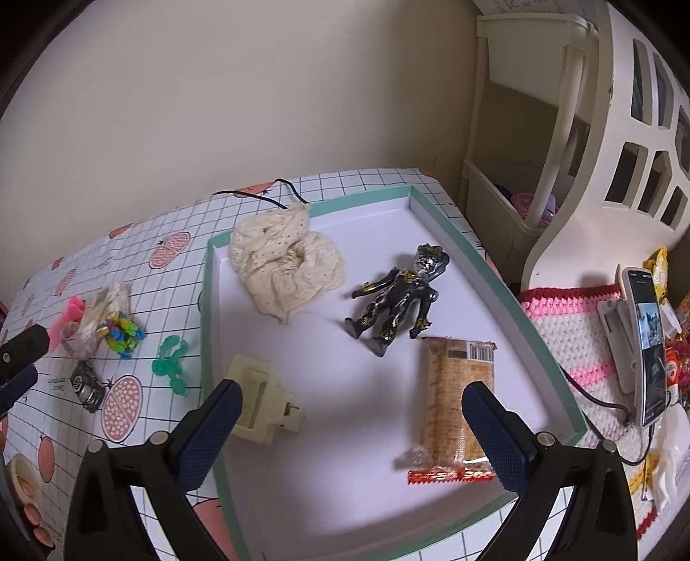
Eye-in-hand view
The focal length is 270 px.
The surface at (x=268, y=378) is 3 centimeters above the table.
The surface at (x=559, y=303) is 0 centimeters above the table.
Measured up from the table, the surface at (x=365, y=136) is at 4 centimeters.
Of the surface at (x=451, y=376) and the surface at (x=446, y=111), the surface at (x=446, y=111) is higher.
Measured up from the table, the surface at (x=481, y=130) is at 7 centimeters.
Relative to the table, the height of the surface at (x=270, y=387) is 3 centimeters.
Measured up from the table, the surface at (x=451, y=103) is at 11 centimeters.
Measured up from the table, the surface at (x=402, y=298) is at 3 centimeters.
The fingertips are 5 centimeters off the table.
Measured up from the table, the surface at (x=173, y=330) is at 0 centimeters.
